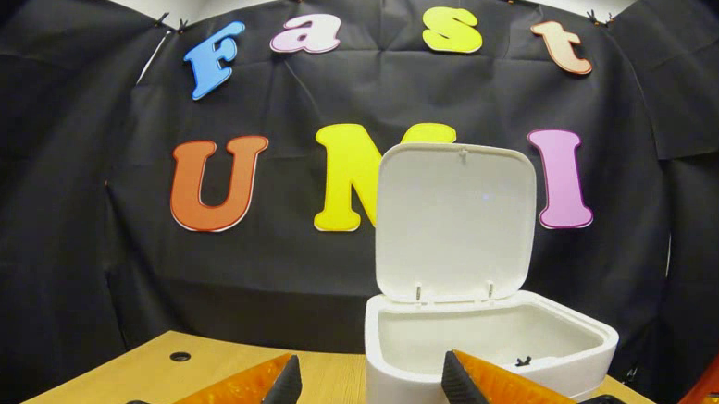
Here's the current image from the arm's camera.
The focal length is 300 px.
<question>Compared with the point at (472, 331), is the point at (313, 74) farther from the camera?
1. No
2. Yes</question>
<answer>2. Yes</answer>
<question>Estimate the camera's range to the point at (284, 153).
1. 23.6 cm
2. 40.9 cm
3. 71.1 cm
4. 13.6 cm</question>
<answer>3. 71.1 cm</answer>
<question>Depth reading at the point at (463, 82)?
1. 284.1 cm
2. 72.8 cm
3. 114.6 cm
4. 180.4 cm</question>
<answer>2. 72.8 cm</answer>
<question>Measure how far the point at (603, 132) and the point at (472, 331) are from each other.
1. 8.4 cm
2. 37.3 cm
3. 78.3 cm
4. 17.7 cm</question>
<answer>3. 78.3 cm</answer>
